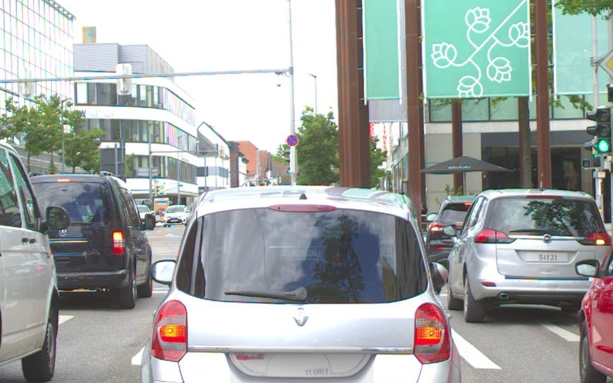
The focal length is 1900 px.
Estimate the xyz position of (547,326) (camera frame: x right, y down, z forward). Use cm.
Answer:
(289, 161, 2278)

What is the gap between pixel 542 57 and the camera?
64267 millimetres

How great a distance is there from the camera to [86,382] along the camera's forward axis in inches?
615

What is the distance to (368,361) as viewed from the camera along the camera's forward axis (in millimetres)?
9275

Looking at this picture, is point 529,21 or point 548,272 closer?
point 548,272

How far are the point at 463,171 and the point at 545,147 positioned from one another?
7.57 metres

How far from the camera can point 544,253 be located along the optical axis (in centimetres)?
2266

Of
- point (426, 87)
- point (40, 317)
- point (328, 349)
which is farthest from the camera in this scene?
point (426, 87)

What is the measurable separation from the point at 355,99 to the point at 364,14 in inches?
559

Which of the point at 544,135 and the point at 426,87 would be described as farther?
the point at 426,87

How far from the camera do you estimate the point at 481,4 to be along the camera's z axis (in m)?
64.3

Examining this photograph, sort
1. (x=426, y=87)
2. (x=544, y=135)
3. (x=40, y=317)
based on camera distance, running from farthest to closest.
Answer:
(x=426, y=87) → (x=544, y=135) → (x=40, y=317)

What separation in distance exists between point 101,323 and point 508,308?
500 centimetres

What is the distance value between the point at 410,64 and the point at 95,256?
39.7 meters

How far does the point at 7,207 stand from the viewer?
1274 centimetres

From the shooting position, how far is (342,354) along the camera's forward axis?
933 centimetres

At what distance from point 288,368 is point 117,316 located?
49.0 ft

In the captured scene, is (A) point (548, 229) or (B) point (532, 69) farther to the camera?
(B) point (532, 69)

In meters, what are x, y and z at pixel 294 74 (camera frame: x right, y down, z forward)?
(-0.42, -3.95, 64.66)

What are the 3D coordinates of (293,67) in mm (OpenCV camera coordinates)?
(-433, -4164, 64553)

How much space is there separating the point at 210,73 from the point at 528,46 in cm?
1079

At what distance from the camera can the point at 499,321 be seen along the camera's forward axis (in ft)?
76.2

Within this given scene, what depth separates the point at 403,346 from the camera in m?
9.33
